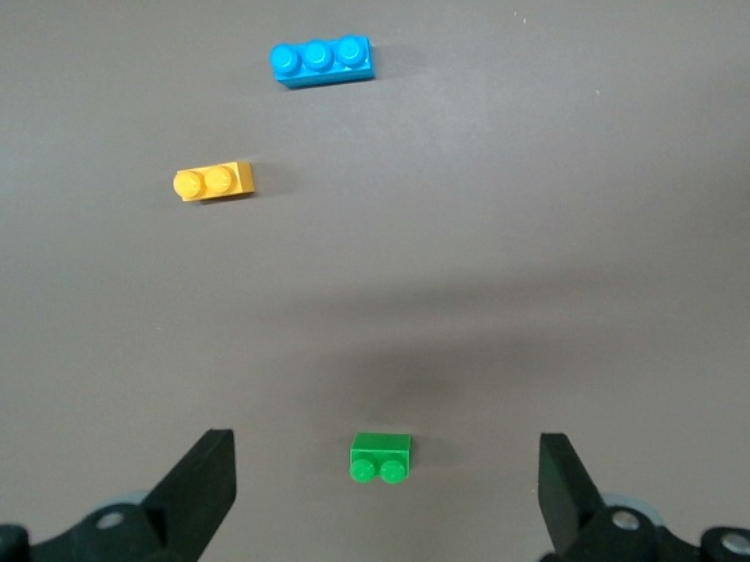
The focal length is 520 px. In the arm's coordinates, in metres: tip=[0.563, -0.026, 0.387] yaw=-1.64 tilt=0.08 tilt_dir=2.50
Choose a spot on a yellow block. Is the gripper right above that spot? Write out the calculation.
Yellow block: pixel (227, 179)
Spot straight below the gripper: (428, 250)
Gap right in the image ≈ -0.192 m
Gap up in the image ≈ 0.080 m
Image right, in the arm's axes = (cos(yaw), sin(yaw)) = (cos(-1.64), sin(-1.64)) = (-0.069, -0.998)
Image up, in the arm's axes = (-sin(yaw), cos(yaw)) = (0.998, -0.069)
Move = gap right × image right + gap up × image up = -0.192 × (-0.069, -0.998) + 0.080 × (0.998, -0.069) = (0.093, 0.186) m
Goal = tip + move = (0.563, -0.026) + (0.093, 0.186) = (0.656, 0.160) m
Distance to move = √(0.093² + 0.186²) = 0.208 m
Lined up (within 0.02 m)? 0.208 ≥ 0.02, so no
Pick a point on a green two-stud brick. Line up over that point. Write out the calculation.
Green two-stud brick: pixel (378, 454)
Spot straight below the gripper: (428, 250)
Gap right in the image ≈ -0.055 m
Gap up in the image ≈ -0.210 m
Image right, in the arm's axes = (cos(yaw), sin(yaw)) = (cos(-1.64), sin(-1.64)) = (-0.069, -0.998)
Image up, in the arm's axes = (-sin(yaw), cos(yaw)) = (0.998, -0.069)
Move = gap right × image right + gap up × image up = -0.055 × (-0.069, -0.998) + (-0.210) × (0.998, -0.069) = (-0.206, 0.069) m
Goal = tip + move = (0.563, -0.026) + (-0.206, 0.069) = (0.357, 0.043) m
Distance to move = √((-0.206)² + 0.069²) = 0.217 m
Lined up to begin with (within 0.02 m)? 0.217 ≥ 0.02, so no
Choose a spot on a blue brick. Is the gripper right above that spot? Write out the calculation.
Blue brick: pixel (313, 63)
Spot straight below the gripper: (428, 250)
Gap right in the image ≈ -0.102 m
Gap up in the image ≈ 0.185 m
Image right, in the arm's axes = (cos(yaw), sin(yaw)) = (cos(-1.64), sin(-1.64)) = (-0.069, -0.998)
Image up, in the arm's axes = (-sin(yaw), cos(yaw)) = (0.998, -0.069)
Move = gap right × image right + gap up × image up = -0.102 × (-0.069, -0.998) + 0.185 × (0.998, -0.069) = (0.192, 0.089) m
Goal = tip + move = (0.563, -0.026) + (0.192, 0.089) = (0.755, 0.063) m
Distance to move = √(0.192² + 0.089²) = 0.212 m
Lined up (within 0.02 m)? 0.212 ≥ 0.02, so no
